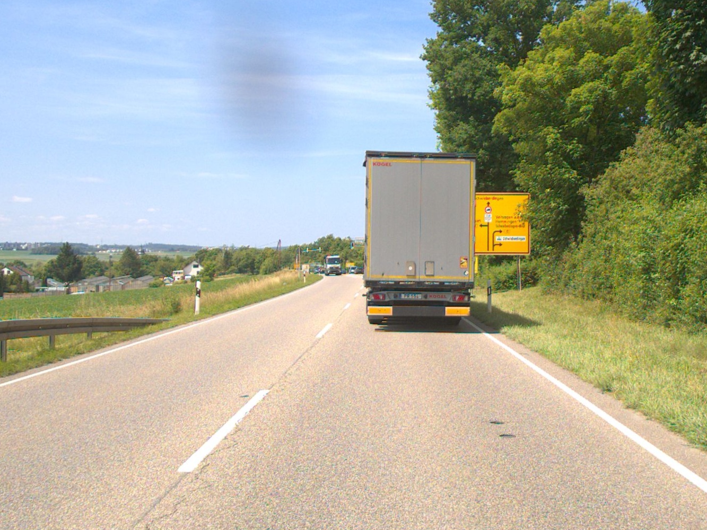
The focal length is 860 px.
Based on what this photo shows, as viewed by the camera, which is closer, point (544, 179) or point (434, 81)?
point (544, 179)

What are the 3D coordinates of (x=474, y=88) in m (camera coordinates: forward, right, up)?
(46.44, 6.62, 9.20)

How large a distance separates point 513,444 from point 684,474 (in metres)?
1.55

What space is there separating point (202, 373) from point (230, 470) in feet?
20.9

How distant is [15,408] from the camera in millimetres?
10031

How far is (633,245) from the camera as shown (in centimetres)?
2177

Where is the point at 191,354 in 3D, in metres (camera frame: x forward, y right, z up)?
(15.75, -2.92, -1.54)

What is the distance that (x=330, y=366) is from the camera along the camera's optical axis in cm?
1314

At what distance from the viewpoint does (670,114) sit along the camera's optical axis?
70.4 ft

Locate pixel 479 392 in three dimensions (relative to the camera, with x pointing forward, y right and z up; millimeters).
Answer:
(10399, 1546, -1490)

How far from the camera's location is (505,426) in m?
8.22

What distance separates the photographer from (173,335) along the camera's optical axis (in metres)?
21.0

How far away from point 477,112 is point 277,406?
45.4m

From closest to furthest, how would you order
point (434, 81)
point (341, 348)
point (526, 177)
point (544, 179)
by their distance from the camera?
point (341, 348) → point (544, 179) → point (526, 177) → point (434, 81)

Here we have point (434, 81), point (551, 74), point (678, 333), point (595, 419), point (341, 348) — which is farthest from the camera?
point (434, 81)

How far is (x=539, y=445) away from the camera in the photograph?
7283 millimetres

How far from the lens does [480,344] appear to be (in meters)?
16.9

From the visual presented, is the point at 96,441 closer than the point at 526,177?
Yes

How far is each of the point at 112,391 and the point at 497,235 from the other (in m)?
34.3

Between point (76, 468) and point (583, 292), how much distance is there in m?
26.2

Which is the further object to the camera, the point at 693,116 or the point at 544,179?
the point at 544,179

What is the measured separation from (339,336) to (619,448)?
11.7 metres

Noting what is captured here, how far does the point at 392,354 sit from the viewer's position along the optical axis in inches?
587
